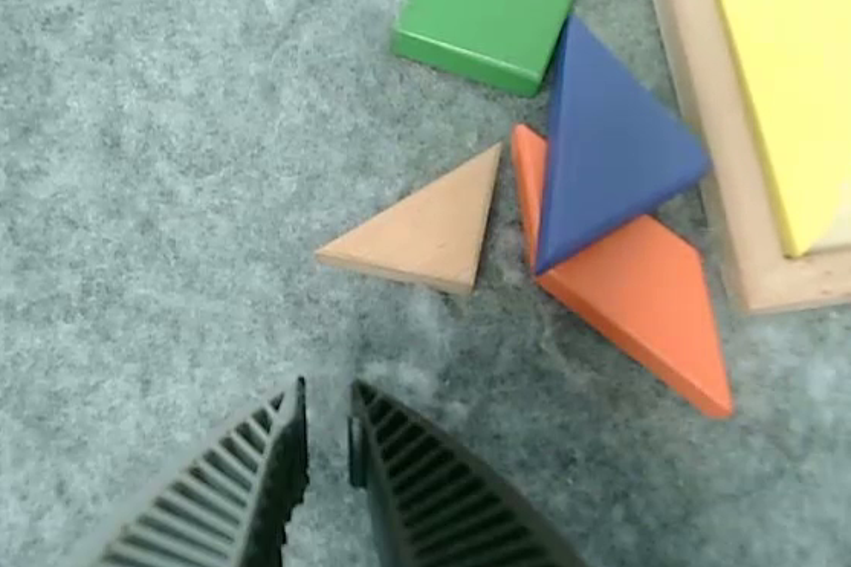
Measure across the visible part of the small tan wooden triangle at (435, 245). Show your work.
Real size ≈ 2.4 cm
Edges: (406, 196), (463, 292)
Apparent size = sqrt((463 - 406)^2 + (292 - 196)^2) = 112 px
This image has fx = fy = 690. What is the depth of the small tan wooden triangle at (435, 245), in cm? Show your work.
Distance = focal length * real size / apparent size = 690 * 2.4 / 112 = 14.8 cm
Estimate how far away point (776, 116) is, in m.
0.150
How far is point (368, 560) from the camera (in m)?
0.143
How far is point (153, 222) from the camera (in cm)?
16.4
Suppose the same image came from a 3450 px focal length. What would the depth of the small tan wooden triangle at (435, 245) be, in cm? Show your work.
Distance = focal length * real size / apparent size = 3450 * 2.4 / 112 = 73.9 cm
